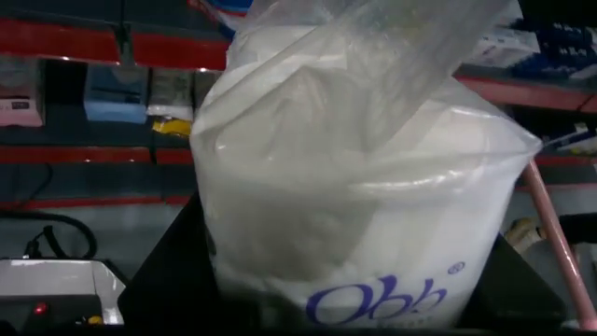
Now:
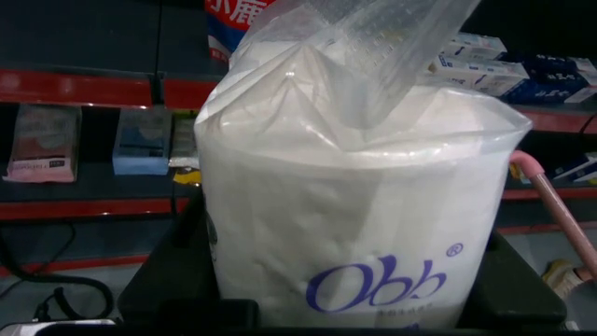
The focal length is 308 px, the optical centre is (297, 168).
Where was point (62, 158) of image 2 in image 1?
[25, 99]
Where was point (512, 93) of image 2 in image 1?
[518, 66]
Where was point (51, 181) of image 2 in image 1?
[17, 125]
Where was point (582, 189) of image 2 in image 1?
[564, 158]
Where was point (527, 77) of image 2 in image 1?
[538, 50]
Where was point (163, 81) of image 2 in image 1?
[131, 34]
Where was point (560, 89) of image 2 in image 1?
[568, 65]
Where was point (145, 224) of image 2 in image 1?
[126, 167]
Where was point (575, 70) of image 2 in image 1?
[589, 44]
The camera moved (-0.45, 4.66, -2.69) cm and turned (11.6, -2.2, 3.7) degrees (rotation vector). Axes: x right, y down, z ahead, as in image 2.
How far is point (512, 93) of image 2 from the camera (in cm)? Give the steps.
Match in image 1: (518, 66)
Lens distortion: small
Without the rotation = (518, 66) rotated by (-11.6, 2.2, -3.7) degrees = (520, 116)
Disparity in y = 116 - 93 = 23 px
Pixels from centre = 116 - 168 = -52 px
Depth = (focal length * move down - pixels from centre * move ahead) / disparity = (308 * 4.66 - (-52) * (-2.69)) / 23 = (1435.28 - 139.88) / 23 = 1295.4 / 23 = 56.3 cm
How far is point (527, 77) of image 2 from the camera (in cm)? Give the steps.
Match in image 1: (538, 50)
Lens distortion: small
Without the rotation = (538, 50) rotated by (-11.6, 2.2, -3.7) degrees = (536, 100)
Disparity in y = 100 - 77 = 23 px
Pixels from centre = 100 - 168 = -68 px
Depth = (focal length * move down - pixels from centre * move ahead) / disparity = (308 * 4.66 - (-68) * (-2.69)) / 23 = (1435.28 - 182.92) / 23 = 1252.36 / 23 = 54.5 cm
